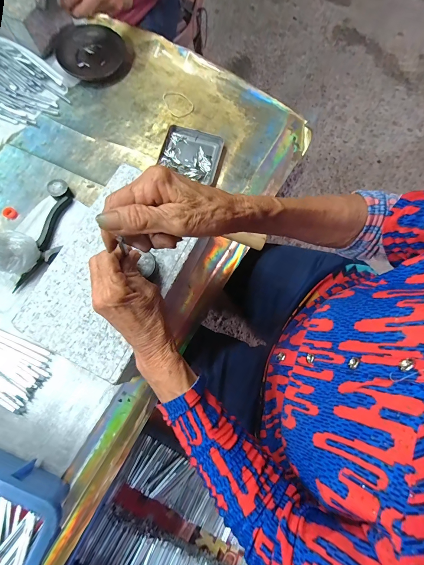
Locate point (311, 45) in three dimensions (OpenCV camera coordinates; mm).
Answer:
(471, -1120, 1291)

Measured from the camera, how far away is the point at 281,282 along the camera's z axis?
488 millimetres

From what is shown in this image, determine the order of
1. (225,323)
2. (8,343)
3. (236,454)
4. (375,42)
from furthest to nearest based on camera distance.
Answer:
(375,42) → (225,323) → (8,343) → (236,454)

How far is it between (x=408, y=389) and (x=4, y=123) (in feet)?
2.16

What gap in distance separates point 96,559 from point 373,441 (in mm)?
602

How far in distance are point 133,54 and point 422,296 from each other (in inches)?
24.00

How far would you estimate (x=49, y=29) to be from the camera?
19.59 inches

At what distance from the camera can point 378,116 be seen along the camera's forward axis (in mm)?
1153

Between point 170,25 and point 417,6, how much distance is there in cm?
145.6

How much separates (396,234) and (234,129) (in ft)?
1.08

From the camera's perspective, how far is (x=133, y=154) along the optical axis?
0.45m

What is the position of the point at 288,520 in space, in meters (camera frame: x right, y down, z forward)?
(0.062, 0.195, 0.223)

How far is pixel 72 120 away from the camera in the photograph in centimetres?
47.7

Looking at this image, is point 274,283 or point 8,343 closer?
point 8,343

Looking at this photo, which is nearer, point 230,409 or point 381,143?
point 230,409

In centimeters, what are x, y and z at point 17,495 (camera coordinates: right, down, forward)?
(-19.0, 20.8, 26.7)

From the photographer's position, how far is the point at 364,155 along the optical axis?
3.623 ft

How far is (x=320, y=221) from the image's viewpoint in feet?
0.91

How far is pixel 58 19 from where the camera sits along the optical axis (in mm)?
501

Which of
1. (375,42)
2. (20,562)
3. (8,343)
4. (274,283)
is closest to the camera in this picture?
(20,562)

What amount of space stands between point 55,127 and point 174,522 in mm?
806

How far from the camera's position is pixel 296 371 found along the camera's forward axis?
0.32 metres

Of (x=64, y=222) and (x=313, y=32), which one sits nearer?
(x=64, y=222)
